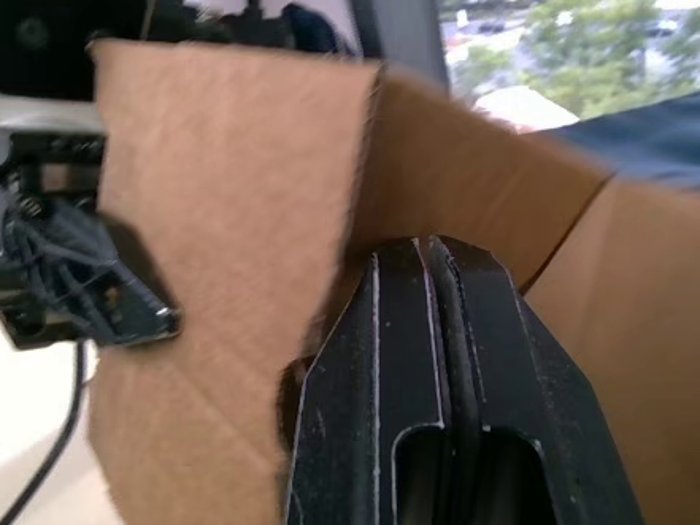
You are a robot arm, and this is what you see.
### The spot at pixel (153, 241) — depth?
approx. 13.0 centimetres

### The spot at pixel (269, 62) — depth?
approx. 9.5 centimetres

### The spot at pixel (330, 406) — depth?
approx. 6.4 centimetres

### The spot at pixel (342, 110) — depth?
approx. 8.3 centimetres

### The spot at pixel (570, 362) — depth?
approx. 6.8 centimetres

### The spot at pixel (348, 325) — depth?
approx. 7.3 centimetres

